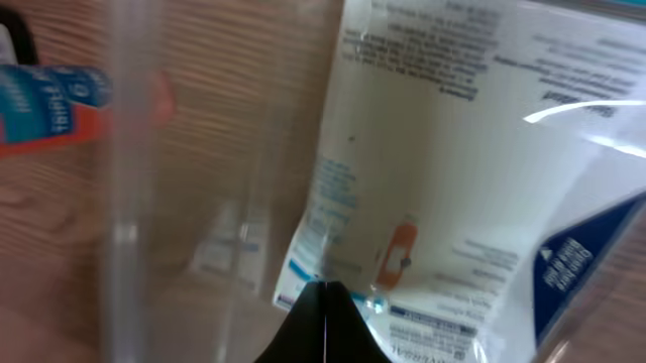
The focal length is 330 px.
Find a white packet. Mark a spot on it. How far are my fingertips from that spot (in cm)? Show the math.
Where the fingertips would meet: pixel (319, 300), depth ≈ 9.5 cm
White packet: pixel (449, 183), depth ≈ 12.3 cm
Forward = object depth - fingertip depth = 12.3 - 9.5 = 2.8 cm
Right of the fingertips ≈ 4.9 cm
Down from the fingertips ≈ -3.4 cm
Straight-line distance = √(forward² + right² + down²) = √(2.8² + 4.9² + (-3.4)²) = 6.6 cm
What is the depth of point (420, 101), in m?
0.118
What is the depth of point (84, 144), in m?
0.184
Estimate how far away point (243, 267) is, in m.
0.177
